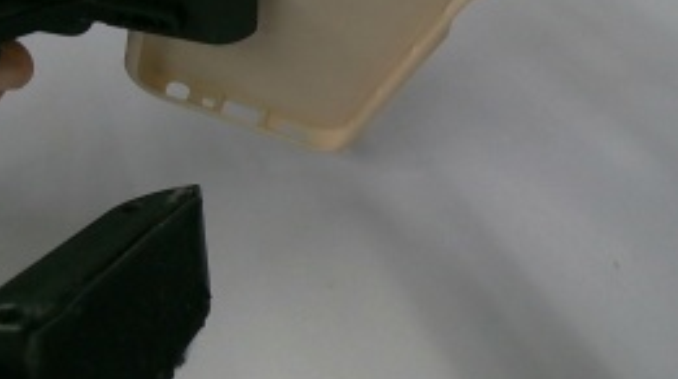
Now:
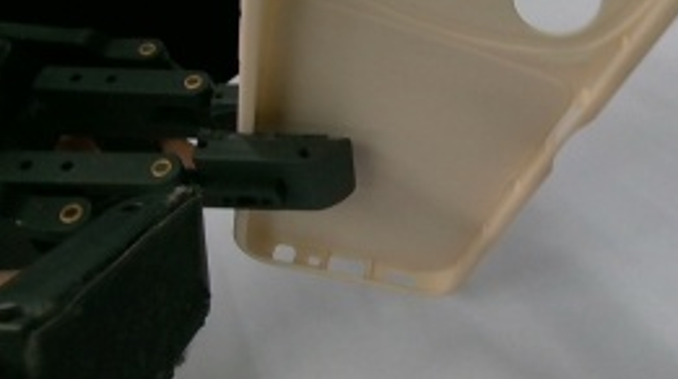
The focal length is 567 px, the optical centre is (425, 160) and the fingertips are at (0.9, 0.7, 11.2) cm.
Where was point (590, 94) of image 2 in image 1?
out of view
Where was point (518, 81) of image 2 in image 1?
out of view
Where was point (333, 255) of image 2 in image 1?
[228, 100]
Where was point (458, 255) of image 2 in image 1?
[350, 115]
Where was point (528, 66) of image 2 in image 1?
out of view
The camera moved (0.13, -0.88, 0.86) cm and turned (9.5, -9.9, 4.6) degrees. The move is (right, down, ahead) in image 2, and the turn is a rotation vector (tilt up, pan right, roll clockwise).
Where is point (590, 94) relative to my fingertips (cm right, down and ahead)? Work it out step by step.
Match in image 1: out of view, so can't triangulate
Depth by eye ≈ 13.8 cm
Right of the camera = (x - centre x) × depth / focal length = (590 - 425) × 13.8 / 567 = 4.0 cm
Down from the camera = (y - centre y) × depth / focal length = (94 - 160) × 13.8 / 567 = -1.6 cm
From the fingertips = (right, down, depth) - fingertips = (4.0, -1.6, 13.8) - (0.9, 0.7, 11.2) = (3.1, -2.3, 2.6) cm
Would closing now pinch that exact spot? no
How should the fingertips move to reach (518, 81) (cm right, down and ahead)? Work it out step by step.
Match in image 1: out of view, so can't triangulate
Depth by eye ≈ 13.8 cm
Right of the camera = (x - centre x) × depth / focal length = (518 - 425) × 13.8 / 567 = 2.3 cm
Down from the camera = (y - centre y) × depth / focal length = (81 - 160) × 13.8 / 567 = -1.9 cm
From the fingertips = (right, down, depth) - fingertips = (2.3, -1.9, 13.8) - (0.9, 0.7, 11.2) = (1.4, -2.6, 2.6) cm
Would closing now pinch that exact spot? no
